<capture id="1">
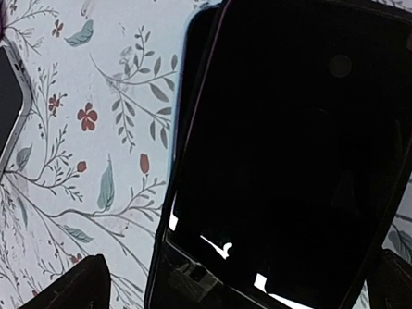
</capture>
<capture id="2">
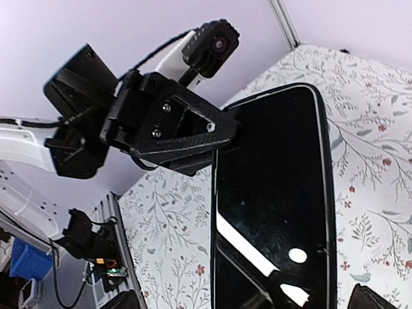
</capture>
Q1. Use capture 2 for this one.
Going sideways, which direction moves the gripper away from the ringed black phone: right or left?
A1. left

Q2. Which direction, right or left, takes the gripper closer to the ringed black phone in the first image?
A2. right

